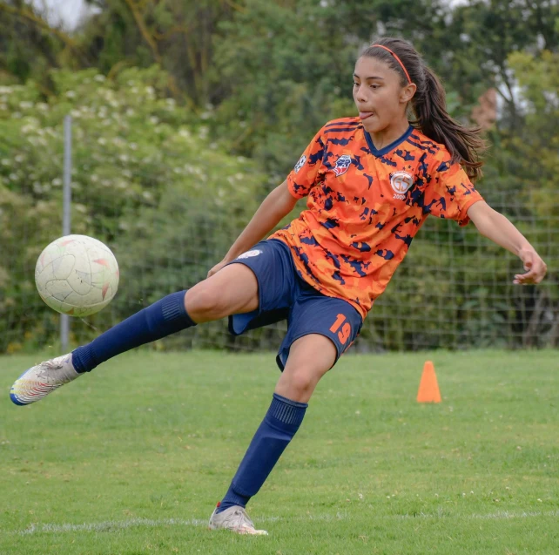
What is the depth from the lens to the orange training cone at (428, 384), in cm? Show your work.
Edges: (429, 360), (428, 402)
Real size across the line of sight ≈ 38.5 cm
Apparent size = √((429 - 428)² + (402 - 360)²) = 42 px
Focal length ≈ 1800 px
Depth = focal length · real size / apparent size = 1800 · 38.5 / 42 = 1650.0 cm
